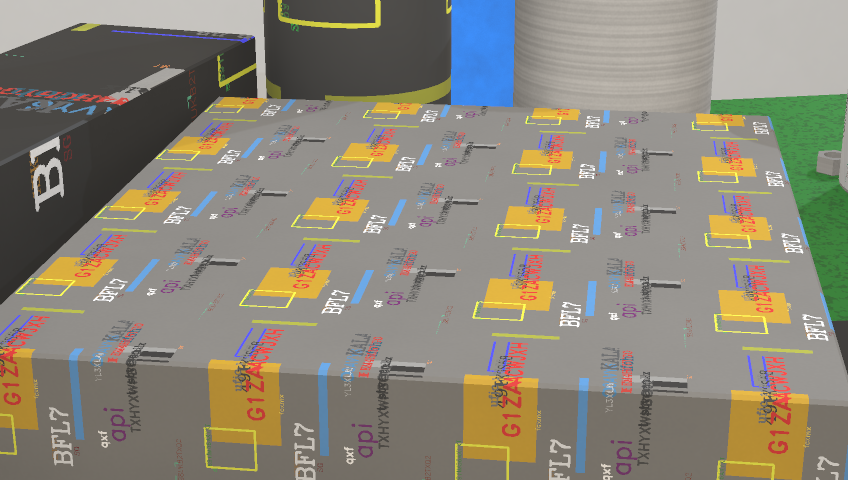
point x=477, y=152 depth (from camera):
44 cm
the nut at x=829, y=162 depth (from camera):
60 cm
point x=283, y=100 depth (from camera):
50 cm
